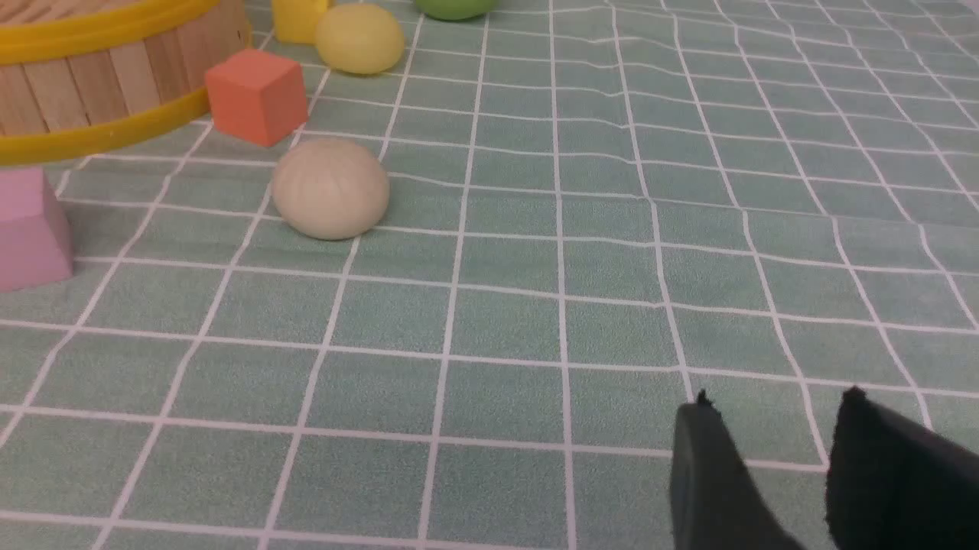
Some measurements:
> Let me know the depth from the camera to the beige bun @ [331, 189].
30.5 cm
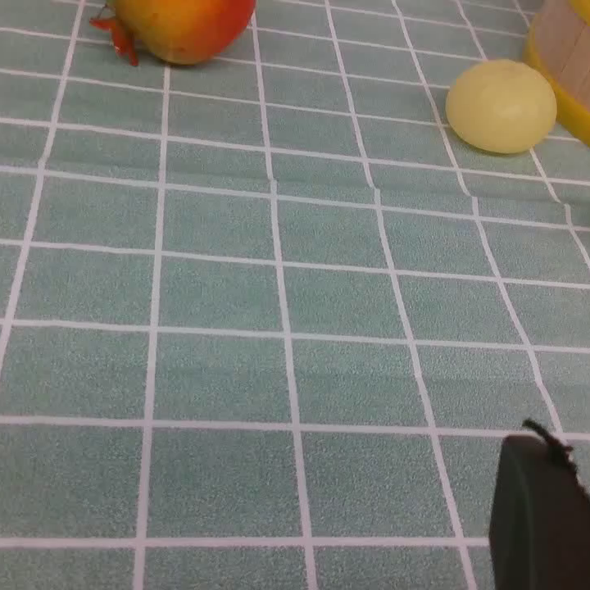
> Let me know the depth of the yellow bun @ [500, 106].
36.8 cm
